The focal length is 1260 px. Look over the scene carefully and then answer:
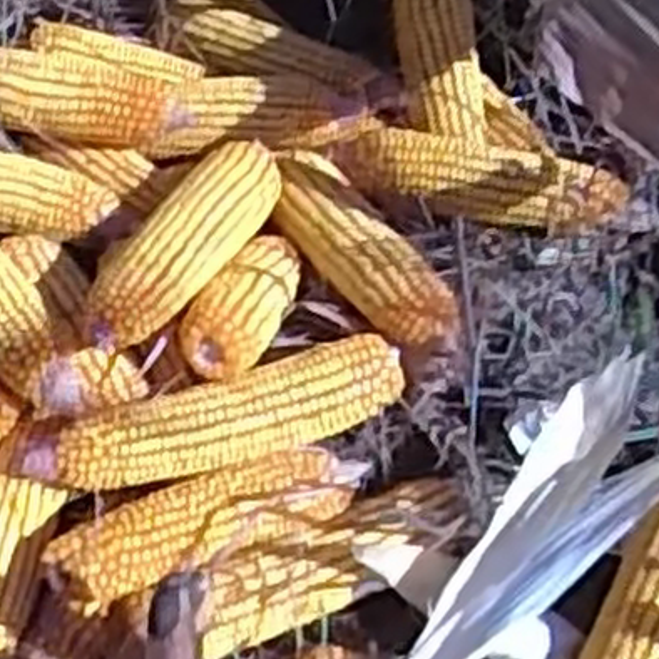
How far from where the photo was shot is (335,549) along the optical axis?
28.02 inches

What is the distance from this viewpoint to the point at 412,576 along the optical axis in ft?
2.367

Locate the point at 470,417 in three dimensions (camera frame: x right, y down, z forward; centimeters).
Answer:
(8.1, 5.1, 75.8)

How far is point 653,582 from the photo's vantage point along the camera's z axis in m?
0.757

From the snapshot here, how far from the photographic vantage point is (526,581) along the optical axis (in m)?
0.678

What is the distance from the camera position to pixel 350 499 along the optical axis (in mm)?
727

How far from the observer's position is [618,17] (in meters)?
0.652

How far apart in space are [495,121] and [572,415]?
0.239 metres

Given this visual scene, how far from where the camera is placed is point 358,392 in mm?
717

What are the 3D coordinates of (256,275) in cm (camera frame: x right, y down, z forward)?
(-4.3, -3.2, 73.8)

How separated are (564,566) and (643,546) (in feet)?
0.340

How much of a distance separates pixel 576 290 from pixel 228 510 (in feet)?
0.889

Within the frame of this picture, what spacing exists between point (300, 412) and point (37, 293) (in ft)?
0.547

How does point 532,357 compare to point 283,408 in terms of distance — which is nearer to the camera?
point 283,408

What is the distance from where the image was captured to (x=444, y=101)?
0.841 m

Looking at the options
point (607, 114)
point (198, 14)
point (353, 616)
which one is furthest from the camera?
point (198, 14)

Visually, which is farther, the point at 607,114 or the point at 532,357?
the point at 532,357

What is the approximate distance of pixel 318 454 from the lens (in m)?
0.719

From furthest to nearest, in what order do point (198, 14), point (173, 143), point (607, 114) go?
point (198, 14) > point (173, 143) > point (607, 114)

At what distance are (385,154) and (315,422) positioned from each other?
191mm

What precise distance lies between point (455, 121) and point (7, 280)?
318mm

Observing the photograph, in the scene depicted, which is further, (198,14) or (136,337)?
(198,14)

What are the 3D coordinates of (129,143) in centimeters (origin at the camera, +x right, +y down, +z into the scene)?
(-13.0, -12.1, 80.4)
